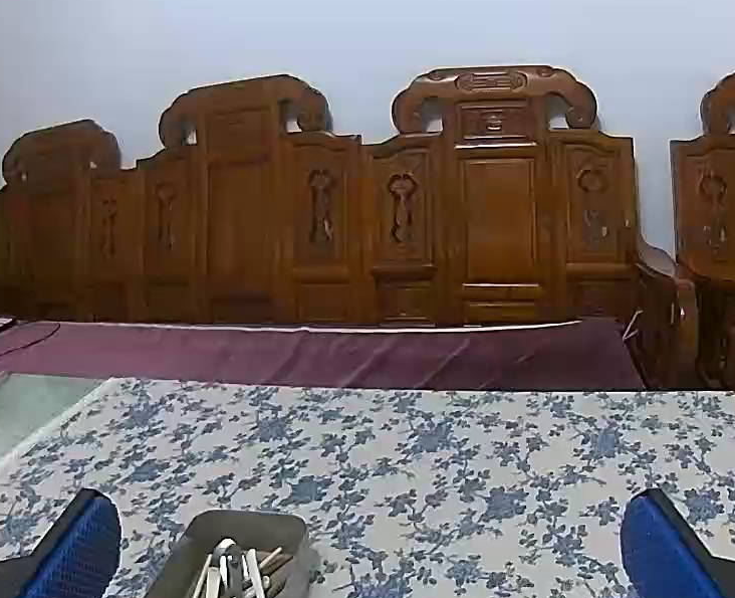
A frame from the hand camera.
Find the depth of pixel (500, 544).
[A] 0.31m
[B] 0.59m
B
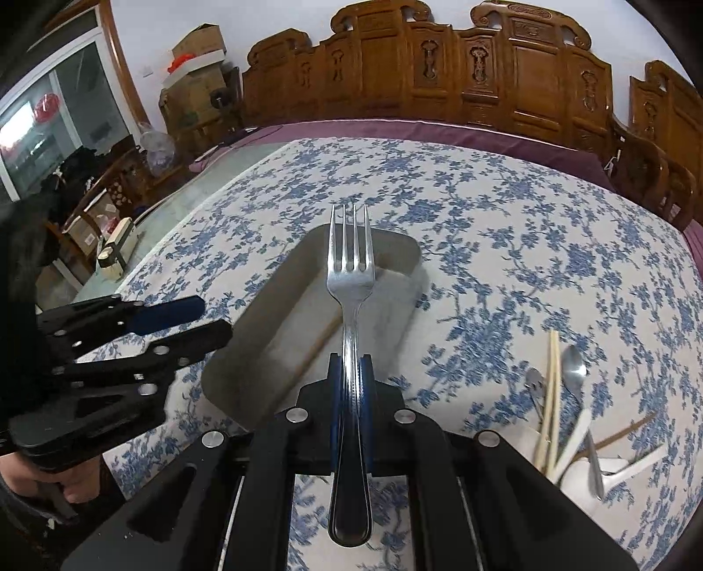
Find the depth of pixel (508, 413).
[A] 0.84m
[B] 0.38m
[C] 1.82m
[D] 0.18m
D
